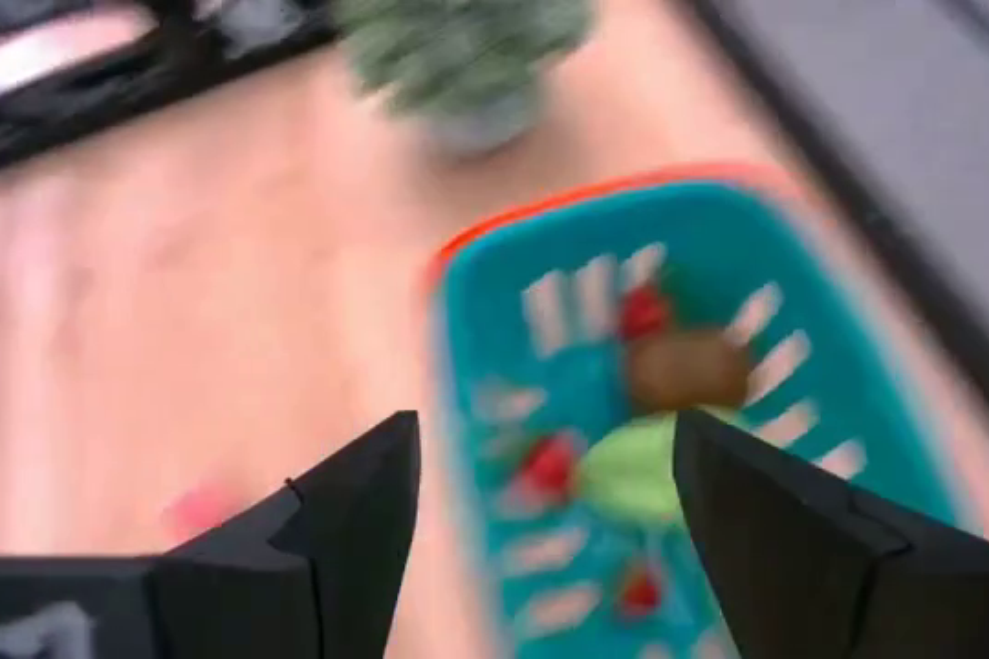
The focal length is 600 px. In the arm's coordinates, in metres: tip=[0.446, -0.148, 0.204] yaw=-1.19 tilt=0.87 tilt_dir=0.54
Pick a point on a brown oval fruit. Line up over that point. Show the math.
Brown oval fruit: pixel (687, 368)
Where the gripper would land: (586, 566)
Error right in the image ≈ 0.052 m
Error up in the image ≈ 0.075 m
Image right, in the arm's axes = (cos(yaw), sin(yaw)) = (cos(-1.19), sin(-1.19)) = (0.372, -0.928)
Image up, in the arm's axes = (-sin(yaw), cos(yaw)) = (0.928, 0.372)
Move = error right × image right + error up × image up = 0.052 × (0.372, -0.928) + 0.075 × (0.928, 0.372) = (0.089, -0.020) m
Goal = tip + move = (0.446, -0.148) + (0.089, -0.020) = (0.535, -0.168) m
Distance to move = √(0.089² + (-0.020)²) = 0.091 m
Already lined up (within 0.02 m)? 0.091 ≥ 0.02, so no
